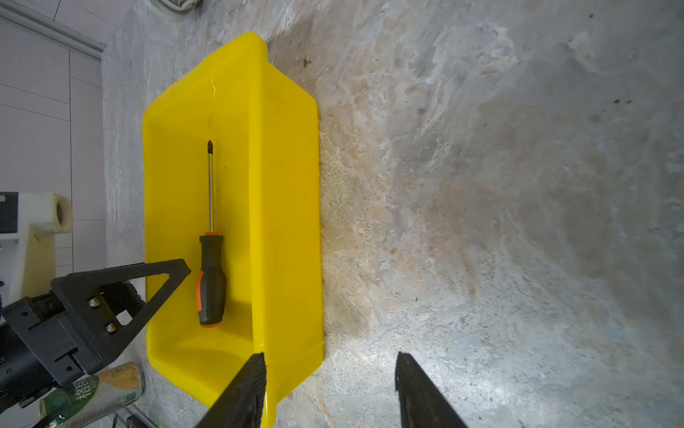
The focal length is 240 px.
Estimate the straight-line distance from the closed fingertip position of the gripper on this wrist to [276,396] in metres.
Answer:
0.094

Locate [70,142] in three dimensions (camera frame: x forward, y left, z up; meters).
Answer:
(0.562, 0.614, 0.181)

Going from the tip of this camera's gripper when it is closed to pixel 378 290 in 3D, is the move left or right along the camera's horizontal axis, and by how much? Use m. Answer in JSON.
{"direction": "right", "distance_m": 0.036}

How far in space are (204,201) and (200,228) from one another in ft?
0.103

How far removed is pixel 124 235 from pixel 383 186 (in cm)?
59.3

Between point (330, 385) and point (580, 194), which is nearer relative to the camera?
point (580, 194)

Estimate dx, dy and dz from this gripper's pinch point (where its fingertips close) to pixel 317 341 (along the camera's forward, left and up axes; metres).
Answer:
(0.108, 0.012, -0.042)

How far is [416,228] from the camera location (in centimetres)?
16.9

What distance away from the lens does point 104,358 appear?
7.43 inches

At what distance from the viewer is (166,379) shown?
39.1cm

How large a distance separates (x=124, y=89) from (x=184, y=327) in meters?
0.533

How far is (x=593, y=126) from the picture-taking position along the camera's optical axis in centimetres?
12.1

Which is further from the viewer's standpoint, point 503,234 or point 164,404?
point 164,404

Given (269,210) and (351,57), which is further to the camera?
(351,57)

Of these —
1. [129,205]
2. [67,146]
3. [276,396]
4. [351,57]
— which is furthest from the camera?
[67,146]

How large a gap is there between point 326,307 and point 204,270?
5.71 inches

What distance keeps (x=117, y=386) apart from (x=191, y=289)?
0.304m

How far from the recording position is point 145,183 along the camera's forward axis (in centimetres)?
25.9

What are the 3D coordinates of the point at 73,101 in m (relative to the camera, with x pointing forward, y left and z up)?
(0.570, 0.616, 0.276)

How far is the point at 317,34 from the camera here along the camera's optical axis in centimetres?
21.7

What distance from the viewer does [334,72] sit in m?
0.207

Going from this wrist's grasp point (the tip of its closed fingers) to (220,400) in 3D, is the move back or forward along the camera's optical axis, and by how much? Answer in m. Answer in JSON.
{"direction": "back", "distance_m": 0.027}

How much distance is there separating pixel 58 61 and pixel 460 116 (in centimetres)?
86.4

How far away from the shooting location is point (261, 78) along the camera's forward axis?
6.19 inches

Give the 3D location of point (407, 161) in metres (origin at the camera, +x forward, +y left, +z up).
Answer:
(0.173, -0.054, 0.042)

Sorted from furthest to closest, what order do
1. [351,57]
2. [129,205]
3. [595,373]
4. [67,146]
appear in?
[67,146] → [129,205] → [351,57] → [595,373]

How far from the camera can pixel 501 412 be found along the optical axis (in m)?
0.142
